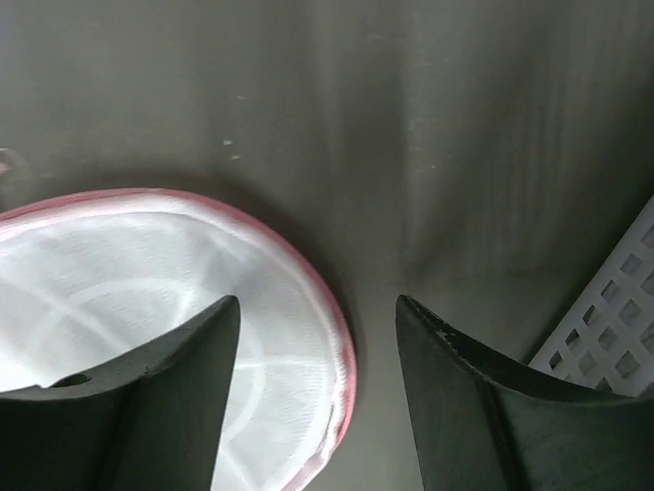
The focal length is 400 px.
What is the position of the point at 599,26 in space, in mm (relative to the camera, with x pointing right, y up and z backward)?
(79, 65, -115)

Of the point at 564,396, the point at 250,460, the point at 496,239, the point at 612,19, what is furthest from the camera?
the point at 250,460

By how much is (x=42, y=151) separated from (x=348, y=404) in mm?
147

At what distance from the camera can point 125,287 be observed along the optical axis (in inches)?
5.72

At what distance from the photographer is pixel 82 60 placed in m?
0.118

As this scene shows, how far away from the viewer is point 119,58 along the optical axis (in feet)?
0.387

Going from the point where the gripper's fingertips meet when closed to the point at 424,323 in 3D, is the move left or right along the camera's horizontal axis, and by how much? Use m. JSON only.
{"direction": "right", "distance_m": 0.031}

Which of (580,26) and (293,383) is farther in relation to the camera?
(293,383)

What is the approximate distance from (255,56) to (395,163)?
54 millimetres

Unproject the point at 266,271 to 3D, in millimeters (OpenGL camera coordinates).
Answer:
(-22, -8, -147)

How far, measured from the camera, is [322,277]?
15.1 cm

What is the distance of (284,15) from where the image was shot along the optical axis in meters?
0.113

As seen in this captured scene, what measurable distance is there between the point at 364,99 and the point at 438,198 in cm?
4.2

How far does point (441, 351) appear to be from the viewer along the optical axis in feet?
0.306

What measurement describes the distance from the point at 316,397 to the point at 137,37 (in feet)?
0.469

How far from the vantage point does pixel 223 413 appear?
12.4 cm

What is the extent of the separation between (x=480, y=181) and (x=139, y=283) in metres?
0.125

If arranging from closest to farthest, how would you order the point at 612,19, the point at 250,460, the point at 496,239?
the point at 612,19, the point at 496,239, the point at 250,460

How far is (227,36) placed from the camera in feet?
0.379

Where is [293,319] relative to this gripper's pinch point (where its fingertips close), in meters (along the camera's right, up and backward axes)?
(-0.009, -0.007, -0.005)

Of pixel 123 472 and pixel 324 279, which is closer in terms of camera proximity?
pixel 123 472

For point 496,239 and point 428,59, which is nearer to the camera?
point 428,59

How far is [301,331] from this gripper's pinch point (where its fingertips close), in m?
0.015

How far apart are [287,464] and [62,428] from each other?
0.151 meters

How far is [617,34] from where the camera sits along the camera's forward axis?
116 millimetres

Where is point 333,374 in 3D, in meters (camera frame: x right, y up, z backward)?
(0.003, -0.051, -0.162)

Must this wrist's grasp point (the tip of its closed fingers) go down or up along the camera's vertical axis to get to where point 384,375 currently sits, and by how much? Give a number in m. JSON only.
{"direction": "down", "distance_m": 0.035}
